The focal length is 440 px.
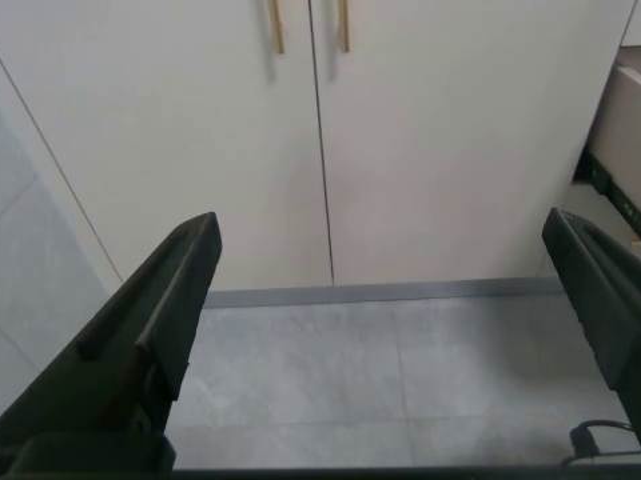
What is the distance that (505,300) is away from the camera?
89.9cm

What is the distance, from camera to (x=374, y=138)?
62.3cm

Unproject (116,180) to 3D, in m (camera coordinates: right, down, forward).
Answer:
(-0.298, -0.087, 0.662)

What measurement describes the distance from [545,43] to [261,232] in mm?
496

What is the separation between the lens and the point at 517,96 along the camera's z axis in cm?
58.0

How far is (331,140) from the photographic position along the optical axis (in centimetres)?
62.7

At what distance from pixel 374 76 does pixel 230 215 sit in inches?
12.29

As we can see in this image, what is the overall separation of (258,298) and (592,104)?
27.11 inches

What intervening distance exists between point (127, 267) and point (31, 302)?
176mm

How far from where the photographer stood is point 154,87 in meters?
0.572

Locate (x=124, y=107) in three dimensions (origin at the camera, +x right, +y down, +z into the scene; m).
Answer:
(-0.255, -0.174, 0.588)

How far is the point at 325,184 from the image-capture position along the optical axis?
67.8cm

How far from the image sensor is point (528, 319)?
0.857 metres

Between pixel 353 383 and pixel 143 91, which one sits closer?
pixel 143 91

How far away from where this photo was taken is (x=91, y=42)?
534mm

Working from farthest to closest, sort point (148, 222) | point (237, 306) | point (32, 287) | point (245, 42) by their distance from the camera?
point (237, 306)
point (148, 222)
point (32, 287)
point (245, 42)

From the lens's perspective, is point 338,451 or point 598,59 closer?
point 598,59

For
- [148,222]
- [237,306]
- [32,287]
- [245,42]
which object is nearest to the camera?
[245,42]

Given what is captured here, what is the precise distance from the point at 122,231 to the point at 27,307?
0.172 metres

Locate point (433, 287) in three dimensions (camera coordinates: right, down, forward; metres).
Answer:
(0.238, 0.100, 0.903)

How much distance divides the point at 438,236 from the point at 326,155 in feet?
0.832

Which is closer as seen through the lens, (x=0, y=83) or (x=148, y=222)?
(x=0, y=83)

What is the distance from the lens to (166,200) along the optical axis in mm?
688
